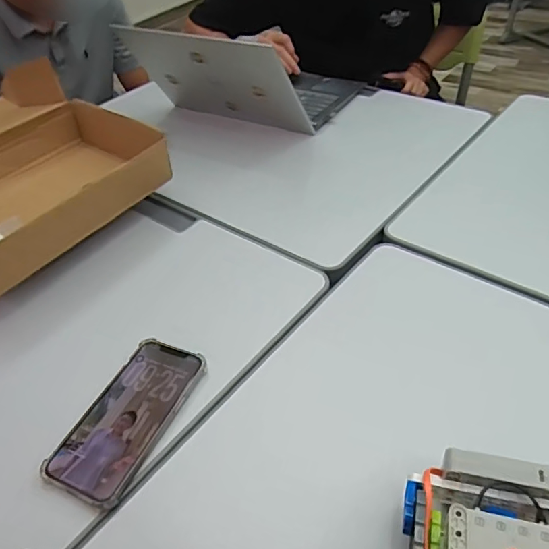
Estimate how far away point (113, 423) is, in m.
0.47
